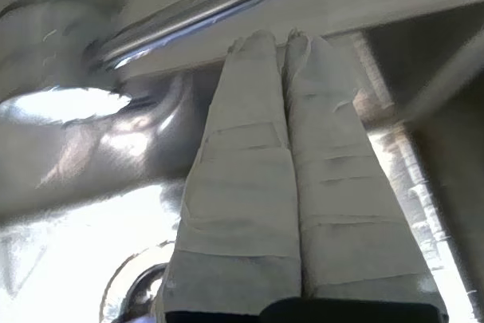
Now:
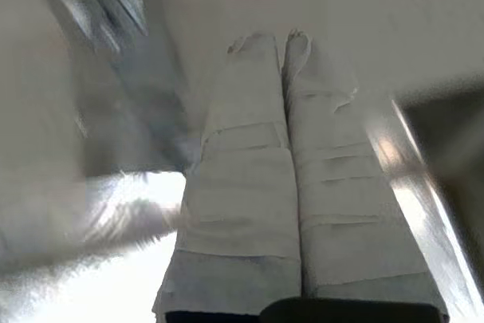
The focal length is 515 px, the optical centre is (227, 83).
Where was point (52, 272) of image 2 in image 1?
out of view
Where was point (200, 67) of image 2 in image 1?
out of view
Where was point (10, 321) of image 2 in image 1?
out of view
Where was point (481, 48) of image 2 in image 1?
out of view
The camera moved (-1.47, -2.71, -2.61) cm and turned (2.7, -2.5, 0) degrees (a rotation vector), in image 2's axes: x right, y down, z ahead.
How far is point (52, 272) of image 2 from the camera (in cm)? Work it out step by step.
In image 1: out of view, so can't triangulate
Depth: about 44.0 cm
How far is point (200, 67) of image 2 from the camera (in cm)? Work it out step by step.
In image 1: out of view, so can't triangulate
Depth: about 30.5 cm
